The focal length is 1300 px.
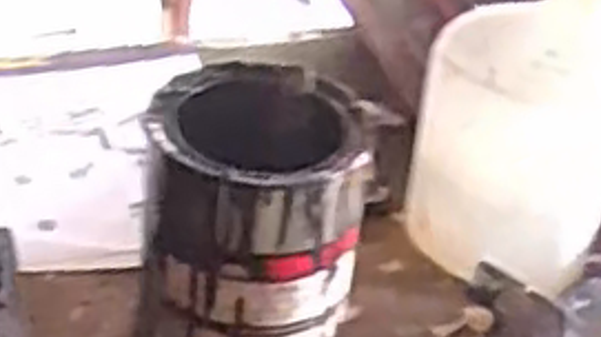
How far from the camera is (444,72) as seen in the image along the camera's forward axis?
2.394ft

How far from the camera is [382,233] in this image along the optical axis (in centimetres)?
80.0

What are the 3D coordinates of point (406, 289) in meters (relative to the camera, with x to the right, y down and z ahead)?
(0.060, 0.068, 0.760)

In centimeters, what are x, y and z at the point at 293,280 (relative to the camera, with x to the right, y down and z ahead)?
(-0.4, 5.3, 63.0)

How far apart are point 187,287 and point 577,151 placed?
8.80 inches

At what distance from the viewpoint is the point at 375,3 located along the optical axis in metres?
0.967

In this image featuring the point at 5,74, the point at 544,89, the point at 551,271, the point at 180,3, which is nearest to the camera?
the point at 544,89

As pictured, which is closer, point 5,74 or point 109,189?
point 109,189

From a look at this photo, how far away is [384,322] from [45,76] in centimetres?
32.4

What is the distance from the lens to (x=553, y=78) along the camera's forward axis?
683 mm

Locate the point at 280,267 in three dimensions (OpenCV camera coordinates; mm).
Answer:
(-10, 46, 622)

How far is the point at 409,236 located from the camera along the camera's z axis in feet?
2.635

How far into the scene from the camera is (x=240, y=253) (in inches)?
24.13

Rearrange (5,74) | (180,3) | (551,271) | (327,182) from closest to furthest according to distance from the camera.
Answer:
(327,182)
(551,271)
(5,74)
(180,3)

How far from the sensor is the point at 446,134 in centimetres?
74.4

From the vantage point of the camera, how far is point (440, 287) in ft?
2.486

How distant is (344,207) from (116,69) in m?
0.344

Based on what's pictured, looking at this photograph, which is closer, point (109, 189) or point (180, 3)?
point (109, 189)

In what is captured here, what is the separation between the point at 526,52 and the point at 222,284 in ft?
0.655

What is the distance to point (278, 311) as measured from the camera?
0.636m

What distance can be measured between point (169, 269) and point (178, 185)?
49 millimetres

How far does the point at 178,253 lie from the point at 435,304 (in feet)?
0.612
